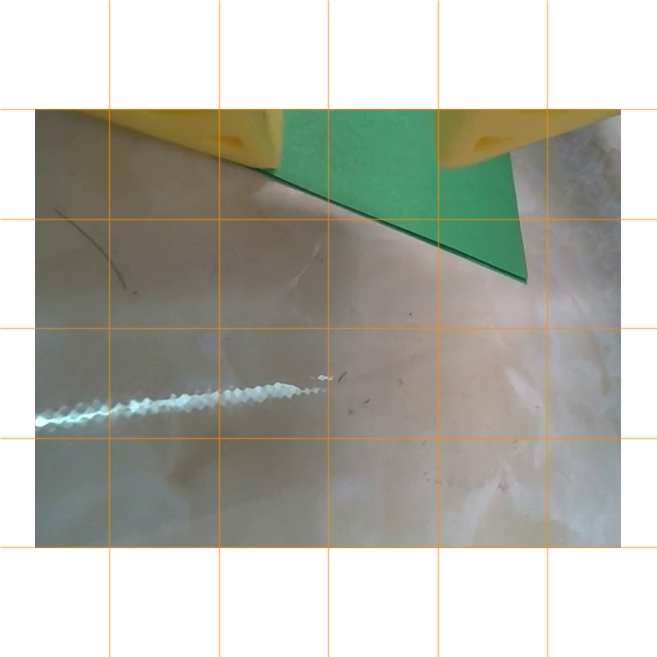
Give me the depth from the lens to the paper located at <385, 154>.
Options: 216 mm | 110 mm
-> 110 mm
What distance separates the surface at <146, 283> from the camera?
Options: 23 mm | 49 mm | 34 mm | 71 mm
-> 71 mm
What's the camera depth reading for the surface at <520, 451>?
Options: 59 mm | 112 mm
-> 112 mm
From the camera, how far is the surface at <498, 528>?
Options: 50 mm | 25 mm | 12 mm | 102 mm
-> 102 mm
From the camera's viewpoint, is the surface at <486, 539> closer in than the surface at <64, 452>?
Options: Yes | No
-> No
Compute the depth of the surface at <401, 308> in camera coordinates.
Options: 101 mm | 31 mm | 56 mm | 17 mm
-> 101 mm
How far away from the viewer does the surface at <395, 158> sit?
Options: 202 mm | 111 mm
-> 111 mm
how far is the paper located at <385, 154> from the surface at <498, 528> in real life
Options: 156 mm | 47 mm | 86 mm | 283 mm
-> 86 mm
